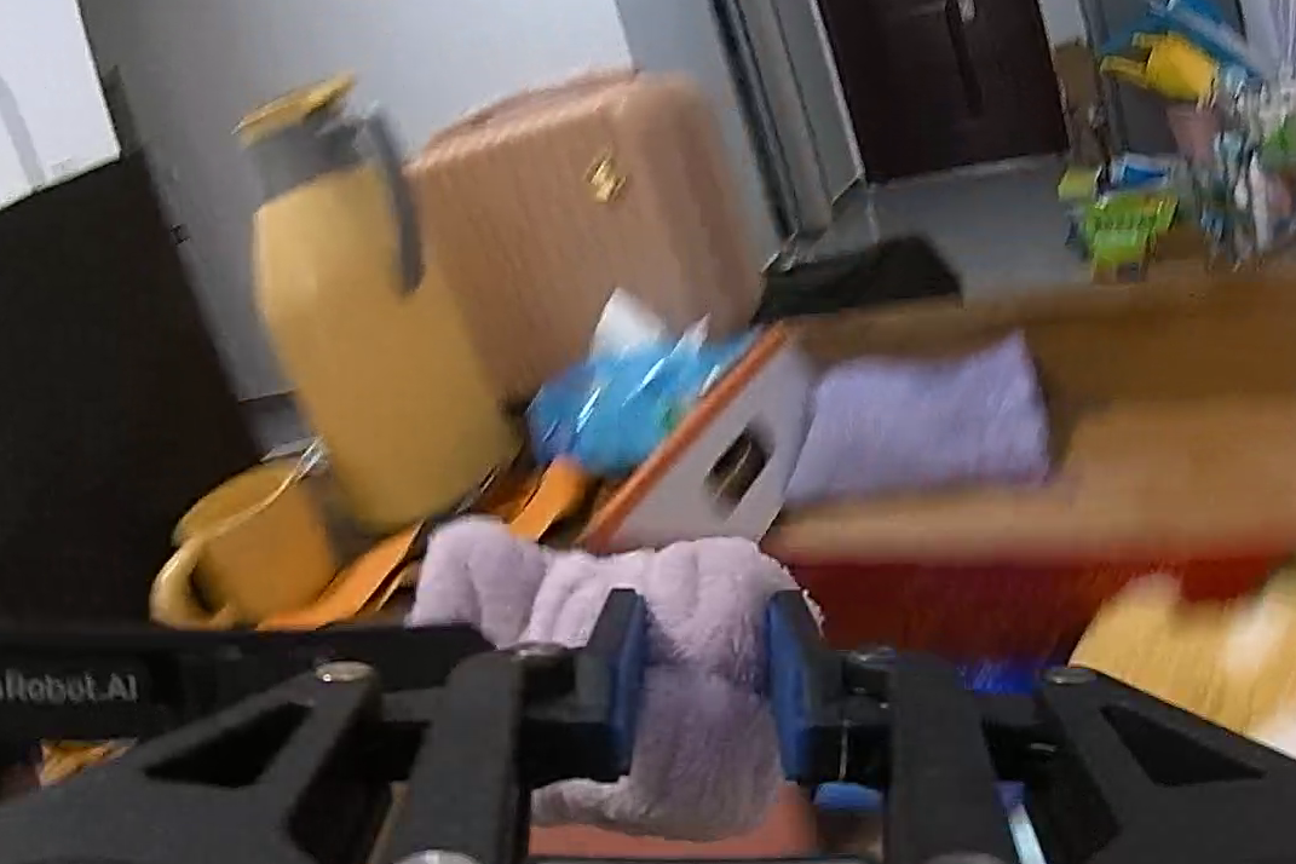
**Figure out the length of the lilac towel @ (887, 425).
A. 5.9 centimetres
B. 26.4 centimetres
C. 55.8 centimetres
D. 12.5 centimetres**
D

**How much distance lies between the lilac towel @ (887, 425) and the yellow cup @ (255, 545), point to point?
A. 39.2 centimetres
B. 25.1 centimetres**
A

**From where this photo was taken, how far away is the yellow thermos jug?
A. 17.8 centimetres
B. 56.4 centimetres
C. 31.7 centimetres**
B

